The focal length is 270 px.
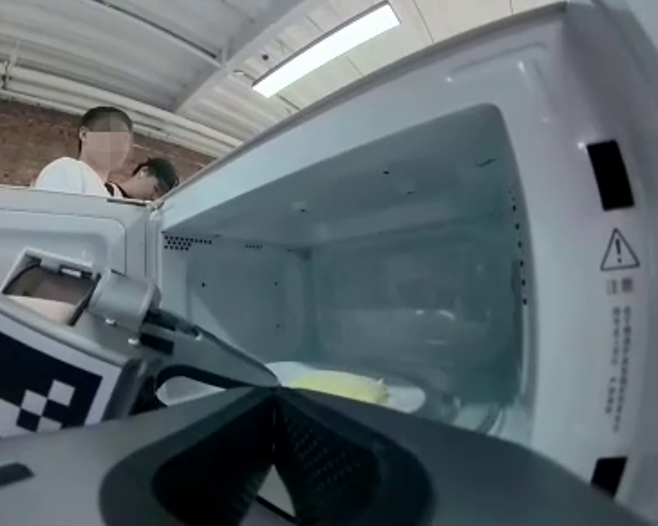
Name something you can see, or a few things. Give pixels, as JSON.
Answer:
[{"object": "plate", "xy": [405, 398]}]

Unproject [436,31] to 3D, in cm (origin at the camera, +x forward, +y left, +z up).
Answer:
(175.3, -93.1, 179.2)

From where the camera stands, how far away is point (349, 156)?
117mm

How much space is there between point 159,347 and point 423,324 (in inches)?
11.86

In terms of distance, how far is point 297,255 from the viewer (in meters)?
0.40

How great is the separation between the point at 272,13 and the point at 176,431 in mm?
2180

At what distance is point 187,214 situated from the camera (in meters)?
0.19

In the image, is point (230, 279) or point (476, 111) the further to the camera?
point (230, 279)

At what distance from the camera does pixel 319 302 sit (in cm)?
42.2

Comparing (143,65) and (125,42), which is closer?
(125,42)

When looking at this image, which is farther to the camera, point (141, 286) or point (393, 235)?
point (393, 235)

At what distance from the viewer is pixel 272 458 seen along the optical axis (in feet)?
0.32

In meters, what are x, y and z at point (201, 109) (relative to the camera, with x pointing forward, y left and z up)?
(2.325, 1.240, 1.575)

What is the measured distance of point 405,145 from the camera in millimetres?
109

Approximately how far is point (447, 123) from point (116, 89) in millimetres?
2926

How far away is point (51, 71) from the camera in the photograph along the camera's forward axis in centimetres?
120.9

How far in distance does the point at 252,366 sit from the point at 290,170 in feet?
0.40

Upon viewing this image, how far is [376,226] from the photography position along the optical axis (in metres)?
0.34
